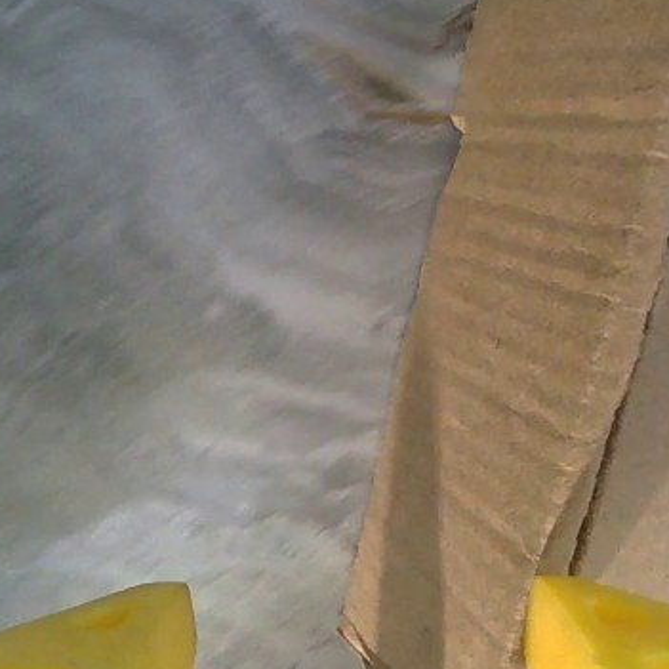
In the wrist cam view, is the cardboard at [633, 90] up or down from where the gripper points, and by how much? up: 6.1 cm
The cardboard at [633, 90], left or right of the fingertips, and how much? right: 3.2 cm
How deep is the cardboard at [633, 90] relative to the fingertips, in the gripper's pointing direction? about 2.2 cm
